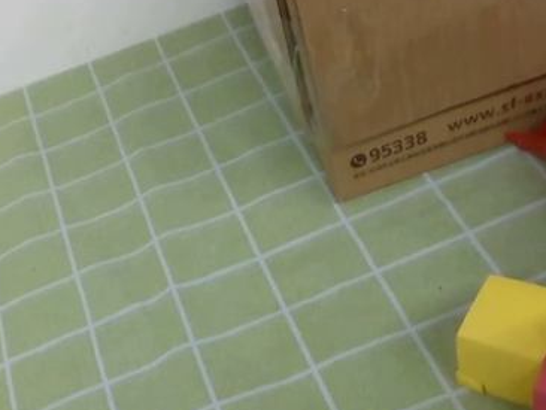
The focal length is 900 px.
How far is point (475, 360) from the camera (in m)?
0.375
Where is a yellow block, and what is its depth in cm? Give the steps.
Location: (509, 337)
Endpoints: (484, 393), (529, 284)
Size in pixels = √((529 − 484)² + (393 − 284)²) = 118 px
Real size ≈ 5.0 cm
Distance from the camera = focal length × real size ÷ size in pixels = 900 × 5.0 ÷ 118 = 38.1 cm
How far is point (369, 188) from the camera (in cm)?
47.9
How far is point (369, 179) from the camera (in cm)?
47.4
